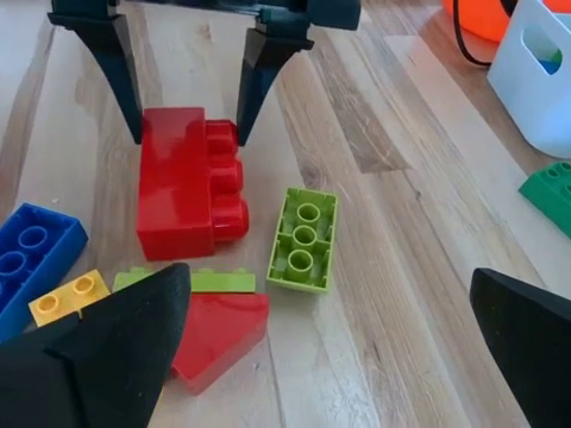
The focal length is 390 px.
> What's the z-distance of the point at 453,334 from the camera?
That's 208 mm.
> I'm checking: the lime brick at 305,239 further than 400 mm from the camera?
No.
> Guess how far the red wedge at 219,333 is from the lens.
Roughly 167 mm from the viewpoint.
> In this image, is the point at 343,367 over 100 mm away from the camera?
Yes.
> Determine whether the point at 284,360 is positioned farther from the camera than the point at 413,180.
No.
> Checking: how far is the point at 170,401 from my camera right now?
177 mm.
> Looking at this photo, what's the depth of the point at 164,224?
It's about 198 mm away.
> Say the depth of the point at 443,314.
I'd say 215 mm.
